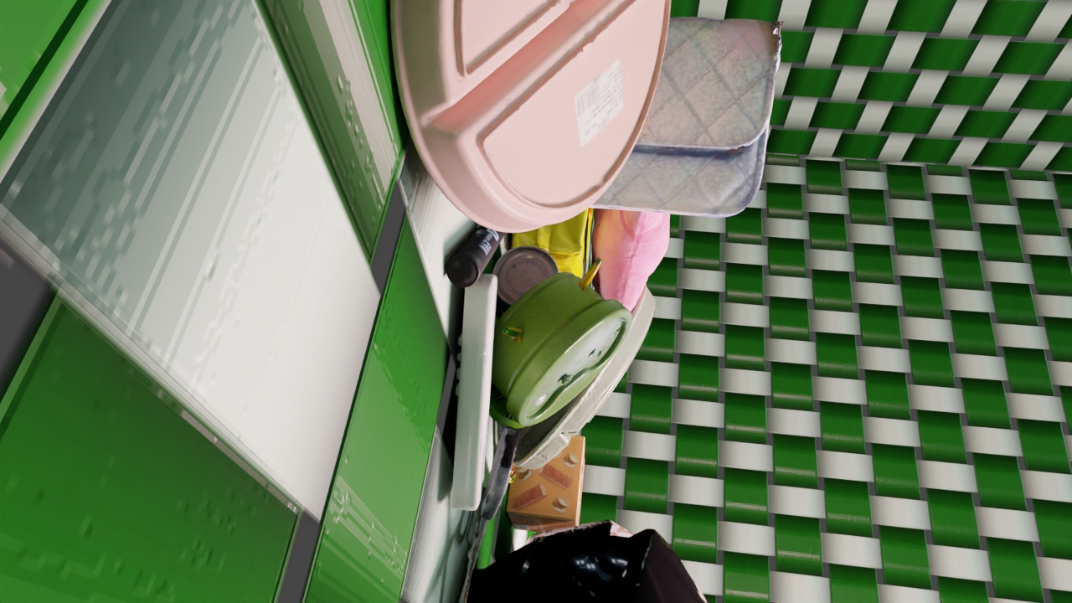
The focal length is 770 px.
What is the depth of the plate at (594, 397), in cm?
78.1
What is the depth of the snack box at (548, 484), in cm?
87.2
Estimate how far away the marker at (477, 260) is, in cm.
49.8
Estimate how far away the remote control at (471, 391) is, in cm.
49.5
